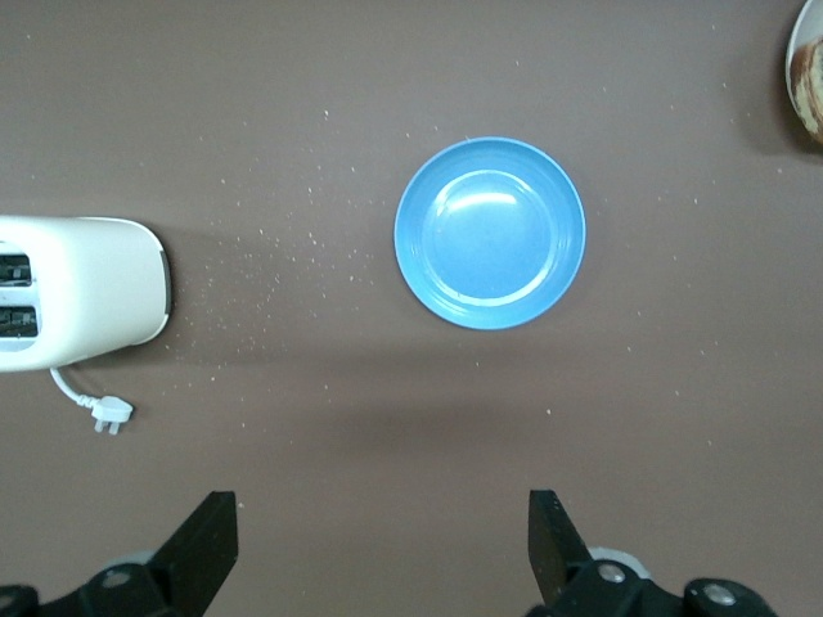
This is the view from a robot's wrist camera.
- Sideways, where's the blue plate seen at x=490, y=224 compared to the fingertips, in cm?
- Right by 8.9 cm
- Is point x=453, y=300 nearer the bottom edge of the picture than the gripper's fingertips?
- No
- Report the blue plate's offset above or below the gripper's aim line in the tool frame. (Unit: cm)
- Up by 12.5 cm
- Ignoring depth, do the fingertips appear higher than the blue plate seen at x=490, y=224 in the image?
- No
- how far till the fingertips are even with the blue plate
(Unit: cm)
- 38.3 cm
